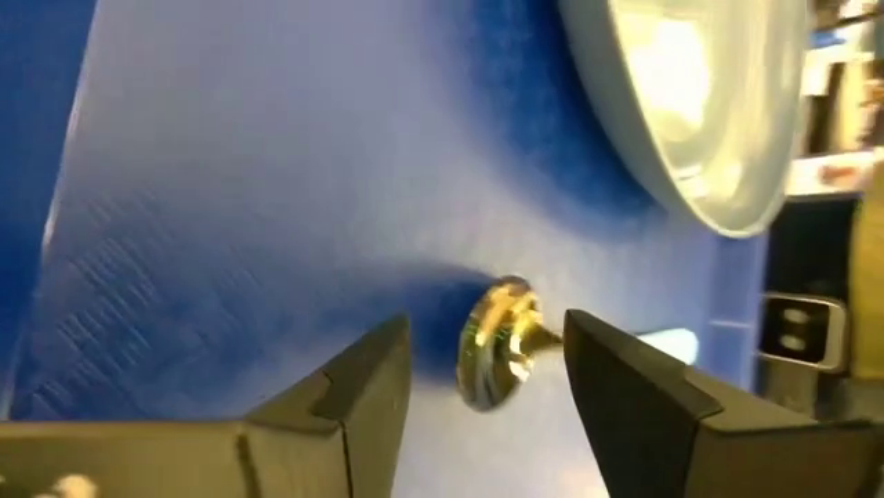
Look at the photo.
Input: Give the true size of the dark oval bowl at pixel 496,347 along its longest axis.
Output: 38 mm
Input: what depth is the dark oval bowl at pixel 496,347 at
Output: 130 mm
